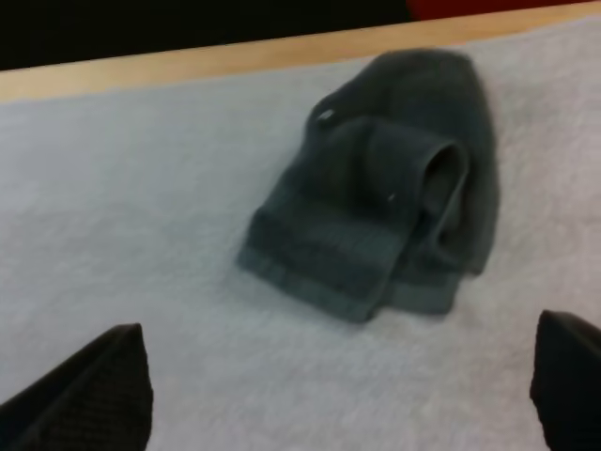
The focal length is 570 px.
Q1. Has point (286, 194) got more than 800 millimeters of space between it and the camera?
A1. no

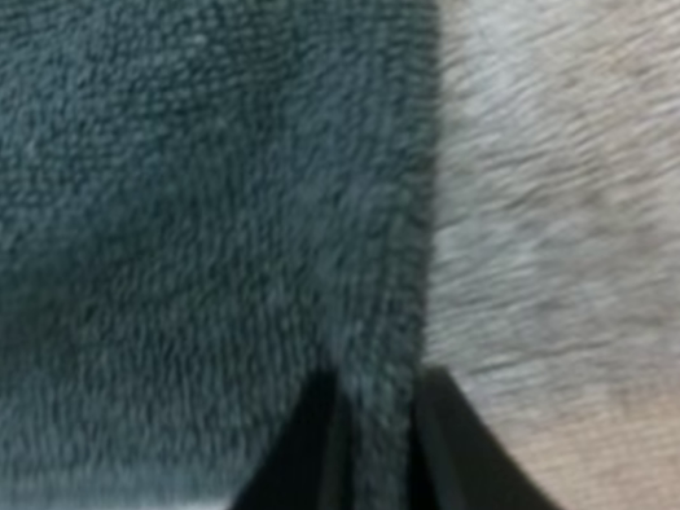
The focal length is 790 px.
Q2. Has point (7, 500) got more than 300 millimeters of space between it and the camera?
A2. no

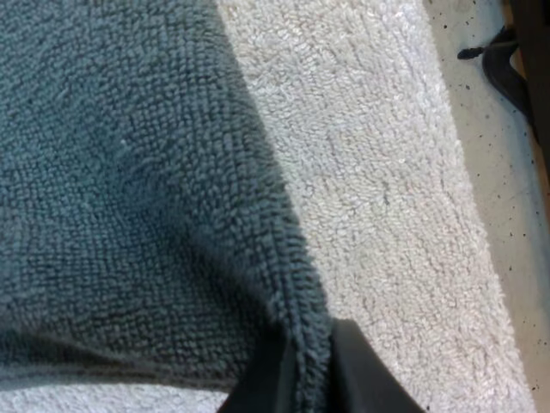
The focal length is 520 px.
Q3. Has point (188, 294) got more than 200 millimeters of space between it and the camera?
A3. no

